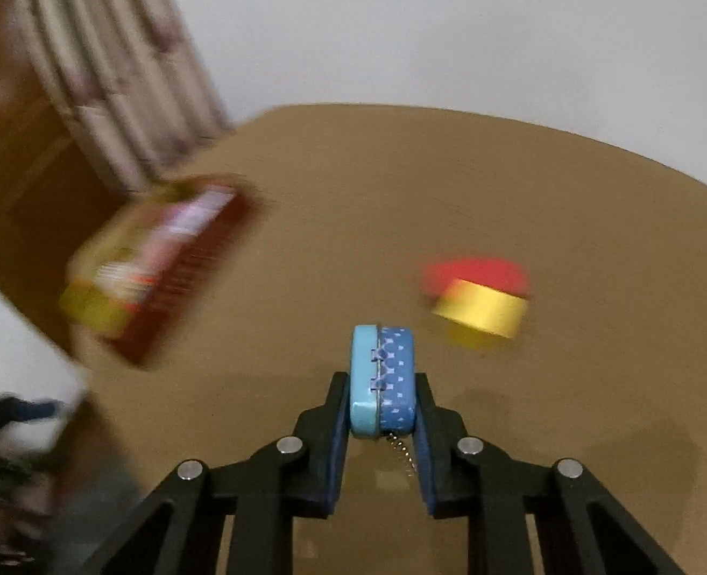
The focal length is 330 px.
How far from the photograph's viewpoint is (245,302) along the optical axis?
0.315m

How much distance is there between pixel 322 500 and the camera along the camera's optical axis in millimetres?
64

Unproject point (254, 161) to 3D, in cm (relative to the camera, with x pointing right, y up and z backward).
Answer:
(-17.8, 22.3, -53.8)

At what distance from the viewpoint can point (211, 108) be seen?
88.2cm

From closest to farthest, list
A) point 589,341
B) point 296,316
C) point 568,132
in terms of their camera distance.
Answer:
1. point 589,341
2. point 296,316
3. point 568,132

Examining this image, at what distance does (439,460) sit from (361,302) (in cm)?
21.0

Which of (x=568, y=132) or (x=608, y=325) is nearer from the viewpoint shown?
(x=608, y=325)

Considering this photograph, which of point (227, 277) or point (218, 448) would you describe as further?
point (227, 277)

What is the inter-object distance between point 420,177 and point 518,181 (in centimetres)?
12.1

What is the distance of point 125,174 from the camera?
75.4 centimetres

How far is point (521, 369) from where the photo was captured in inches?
8.23

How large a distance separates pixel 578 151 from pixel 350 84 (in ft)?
1.552

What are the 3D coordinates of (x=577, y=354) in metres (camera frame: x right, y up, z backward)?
(0.169, -0.051, -0.203)

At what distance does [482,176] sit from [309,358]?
29.0 centimetres

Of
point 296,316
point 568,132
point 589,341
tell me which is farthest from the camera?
point 568,132

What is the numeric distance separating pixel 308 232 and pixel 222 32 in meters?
0.788

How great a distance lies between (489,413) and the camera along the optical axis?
7.68 inches

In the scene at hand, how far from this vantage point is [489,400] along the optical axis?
0.201m

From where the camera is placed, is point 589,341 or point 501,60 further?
point 501,60

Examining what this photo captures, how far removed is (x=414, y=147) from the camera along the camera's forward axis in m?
0.441

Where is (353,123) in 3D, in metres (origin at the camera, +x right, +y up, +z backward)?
(-0.005, 0.301, -0.552)

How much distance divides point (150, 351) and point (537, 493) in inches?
13.92

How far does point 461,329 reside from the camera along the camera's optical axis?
221 mm
